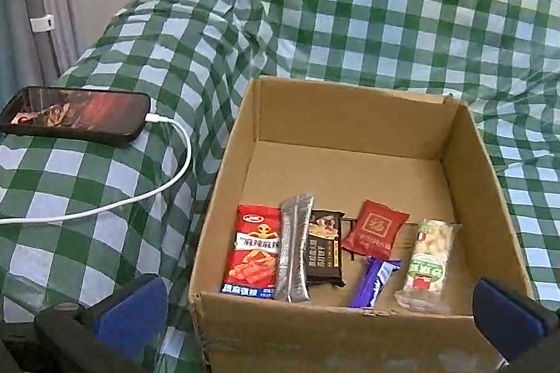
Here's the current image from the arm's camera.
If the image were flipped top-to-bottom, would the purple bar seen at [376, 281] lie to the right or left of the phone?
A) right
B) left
A)
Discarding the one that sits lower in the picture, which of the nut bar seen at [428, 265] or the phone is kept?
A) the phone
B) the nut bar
A)
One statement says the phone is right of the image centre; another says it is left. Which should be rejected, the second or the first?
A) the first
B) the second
A)
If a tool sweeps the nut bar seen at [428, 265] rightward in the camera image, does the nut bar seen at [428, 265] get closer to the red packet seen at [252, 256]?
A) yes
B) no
B)
